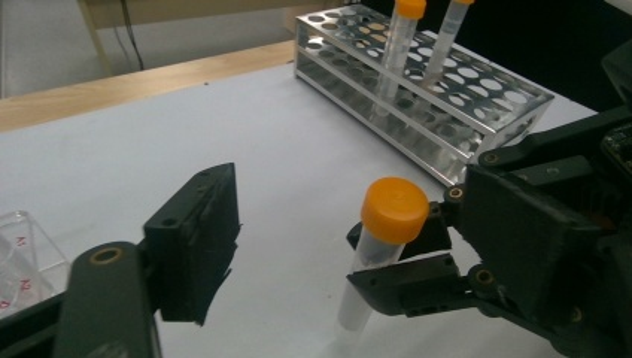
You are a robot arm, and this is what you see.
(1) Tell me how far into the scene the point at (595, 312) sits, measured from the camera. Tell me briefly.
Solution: Around 6.3 cm.
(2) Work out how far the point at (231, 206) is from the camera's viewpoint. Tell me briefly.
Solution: About 8.9 cm from the camera.
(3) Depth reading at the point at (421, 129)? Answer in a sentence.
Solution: The camera is 27.9 cm from the point at (421, 129).
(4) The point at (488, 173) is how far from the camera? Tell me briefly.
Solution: 8.8 cm from the camera.
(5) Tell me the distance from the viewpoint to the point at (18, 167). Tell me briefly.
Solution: Somewhere near 26.3 cm.
